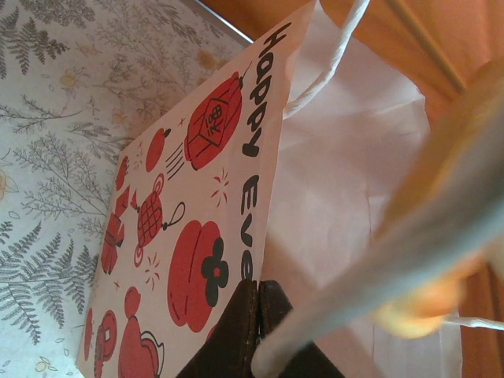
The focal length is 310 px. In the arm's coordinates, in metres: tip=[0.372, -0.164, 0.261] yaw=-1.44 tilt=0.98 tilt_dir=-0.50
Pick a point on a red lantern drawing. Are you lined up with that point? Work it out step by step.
Red lantern drawing: pixel (150, 224)
Where the gripper would land if lowered straight down: (76, 281)
Gap right in the image ≈ 0.014 m
Gap up in the image ≈ 0.037 m
Image right, in the arm's axes = (cos(yaw), sin(yaw)) = (cos(-1.44), sin(-1.44)) = (0.130, -0.991)
Image up, in the arm's axes = (-sin(yaw), cos(yaw)) = (0.991, 0.130)
Move = gap right × image right + gap up × image up = 0.014 × (0.130, -0.991) + 0.037 × (0.991, 0.130) = (0.038, -0.009) m
Target = tip + move = (0.372, -0.164) + (0.038, -0.009) = (0.410, -0.173) m
Length of the move = √(0.038² + (-0.009)²) = 0.039 m
Lined up (within 0.02 m)? 0.039 ≥ 0.02, so no
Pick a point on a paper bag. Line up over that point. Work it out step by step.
Paper bag: pixel (184, 236)
Where the gripper would land if lowered straight down: (76, 281)
Gap right in the image ≈ 0.014 m
Gap up in the image ≈ 0.025 m
Image right, in the arm's axes = (cos(yaw), sin(yaw)) = (cos(-1.44), sin(-1.44)) = (0.130, -0.991)
Image up, in the arm's axes = (-sin(yaw), cos(yaw)) = (0.991, 0.130)
Move = gap right × image right + gap up × image up = 0.014 × (0.130, -0.991) + 0.025 × (0.991, 0.130) = (0.027, -0.011) m
Target = tip + move = (0.372, -0.164) + (0.027, -0.011) = (0.399, -0.175) m
Length of the move = √(0.027² + (-0.011)²) = 0.029 m
Lined up already (within 0.02 m)? 0.029 ≥ 0.02, so no
